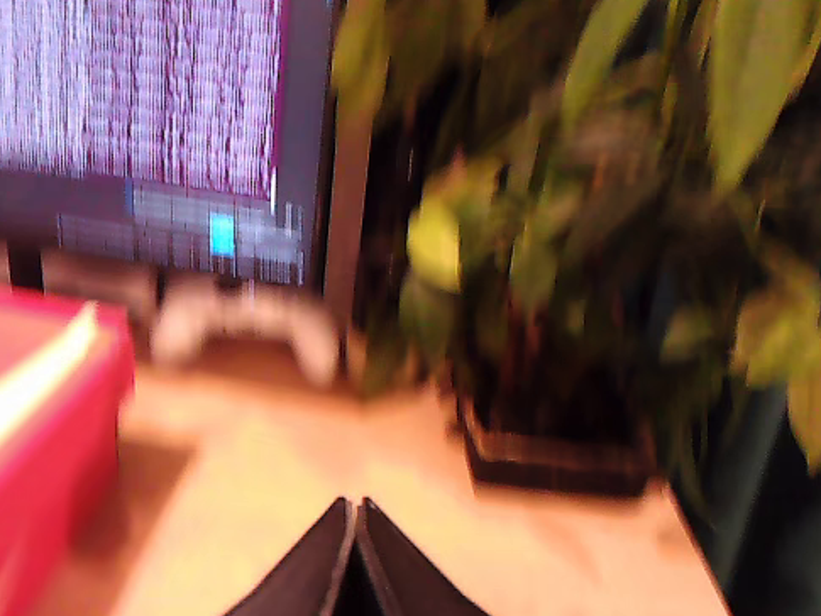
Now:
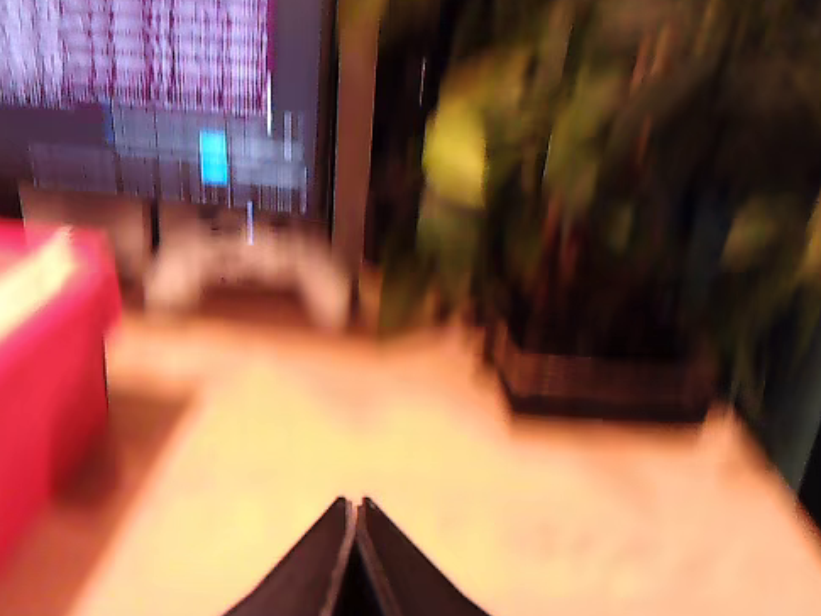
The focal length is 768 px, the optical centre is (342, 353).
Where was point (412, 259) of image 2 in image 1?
[394, 328]
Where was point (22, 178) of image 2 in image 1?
[47, 240]
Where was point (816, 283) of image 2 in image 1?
[742, 379]
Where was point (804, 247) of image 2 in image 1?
[732, 347]
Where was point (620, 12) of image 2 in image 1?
[581, 132]
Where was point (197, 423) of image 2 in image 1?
[193, 472]
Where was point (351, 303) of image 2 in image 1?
[338, 362]
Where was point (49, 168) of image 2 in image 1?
[72, 234]
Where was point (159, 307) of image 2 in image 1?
[165, 361]
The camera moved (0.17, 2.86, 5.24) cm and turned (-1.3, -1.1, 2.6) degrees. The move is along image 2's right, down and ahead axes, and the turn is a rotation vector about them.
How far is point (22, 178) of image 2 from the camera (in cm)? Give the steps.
Same point in image 1: (47, 240)
Lens distortion: small
Corrected for the turn = (47, 240) rotated by (1.3, 1.1, -2.6) degrees = (58, 236)
Parallax in y = 236 - 178 = 58 px
Pixels from centre = 236 - 353 = -117 px
Depth = (focal length · move down - pixels from centre · move ahead) / parallax = (768 · 2.86 - (-117) · 5.24) / 58 = (2196.48 - (-613.08)) / 58 = 2809.56 / 58 = 48.4 cm
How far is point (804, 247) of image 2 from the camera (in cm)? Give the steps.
Same point in image 1: (732, 347)
Lens distortion: small
Corrected for the turn = (732, 347) rotated by (1.3, 1.1, -2.6) degrees = (750, 311)
Parallax in y = 311 - 247 = 64 px
Pixels from centre = 311 - 353 = -42 px
Depth = (focal length · move down - pixels from centre · move ahead) / parallax = (768 · 2.86 - (-42) · 5.24) / 64 = (2196.48 - (-220.08)) / 64 = 2416.56 / 64 = 37.8 cm
